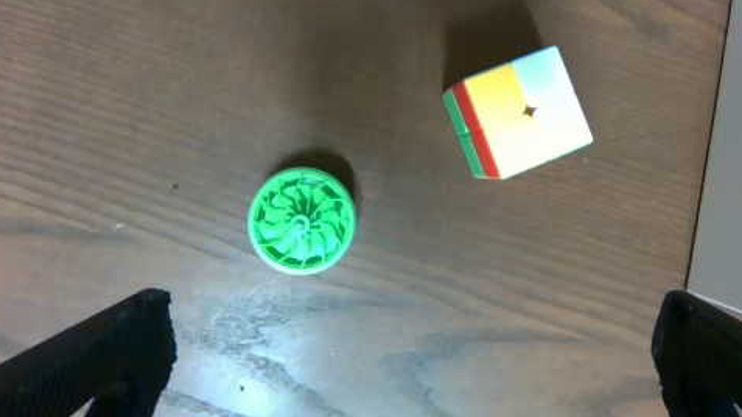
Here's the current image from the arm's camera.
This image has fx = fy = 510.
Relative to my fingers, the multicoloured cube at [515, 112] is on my right.
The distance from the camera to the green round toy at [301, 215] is 24.1 centimeters.
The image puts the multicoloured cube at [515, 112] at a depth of 23.2 centimeters.
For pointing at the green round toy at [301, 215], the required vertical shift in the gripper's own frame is down.
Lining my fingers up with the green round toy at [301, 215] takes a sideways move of 5.0 centimeters left.
